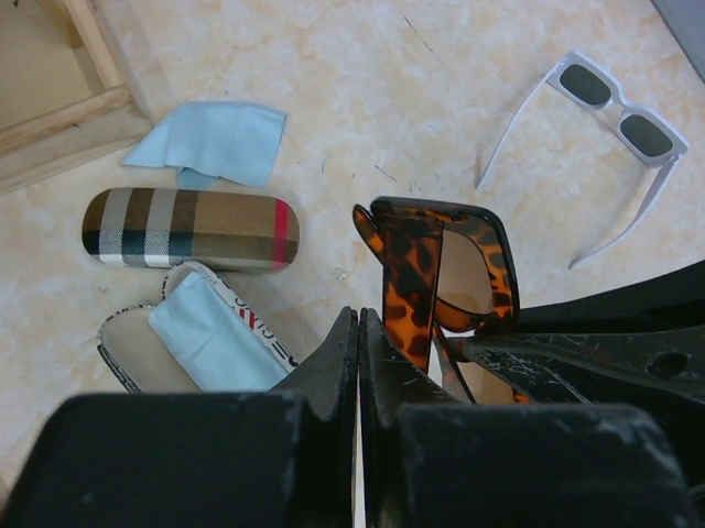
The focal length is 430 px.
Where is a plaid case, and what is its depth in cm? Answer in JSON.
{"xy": [145, 228], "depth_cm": 31.2}
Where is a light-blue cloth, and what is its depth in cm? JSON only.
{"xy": [204, 334], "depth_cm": 32.6}
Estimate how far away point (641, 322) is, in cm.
12.1
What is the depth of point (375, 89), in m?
0.403
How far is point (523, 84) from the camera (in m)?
0.428
